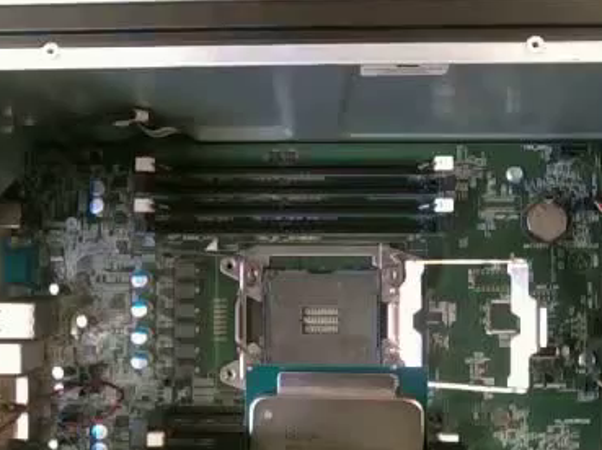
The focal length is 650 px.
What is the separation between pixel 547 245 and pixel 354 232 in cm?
9.8

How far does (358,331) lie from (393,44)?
173mm

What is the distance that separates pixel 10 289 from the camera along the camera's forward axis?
321 mm

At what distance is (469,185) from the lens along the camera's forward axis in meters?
0.331

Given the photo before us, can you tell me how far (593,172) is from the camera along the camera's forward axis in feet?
1.088

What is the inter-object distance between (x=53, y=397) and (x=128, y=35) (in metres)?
0.212

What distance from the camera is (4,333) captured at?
0.985 ft

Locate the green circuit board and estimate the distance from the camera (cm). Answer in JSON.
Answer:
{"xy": [531, 405], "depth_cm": 32.3}

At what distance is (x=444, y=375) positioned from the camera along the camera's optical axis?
1.063ft

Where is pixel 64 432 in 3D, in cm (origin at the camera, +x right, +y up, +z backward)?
(-12.2, -10.7, -32.2)

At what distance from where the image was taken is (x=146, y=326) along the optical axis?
0.327 metres

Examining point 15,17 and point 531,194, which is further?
point 531,194

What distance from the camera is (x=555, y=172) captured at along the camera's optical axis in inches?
13.06

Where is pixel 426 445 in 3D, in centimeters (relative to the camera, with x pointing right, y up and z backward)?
(3.1, -5.5, -15.7)

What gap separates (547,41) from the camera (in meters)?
0.184

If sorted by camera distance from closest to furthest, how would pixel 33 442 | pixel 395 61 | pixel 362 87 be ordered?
pixel 395 61 < pixel 362 87 < pixel 33 442

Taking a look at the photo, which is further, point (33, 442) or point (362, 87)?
point (33, 442)

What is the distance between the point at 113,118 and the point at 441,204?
157 millimetres
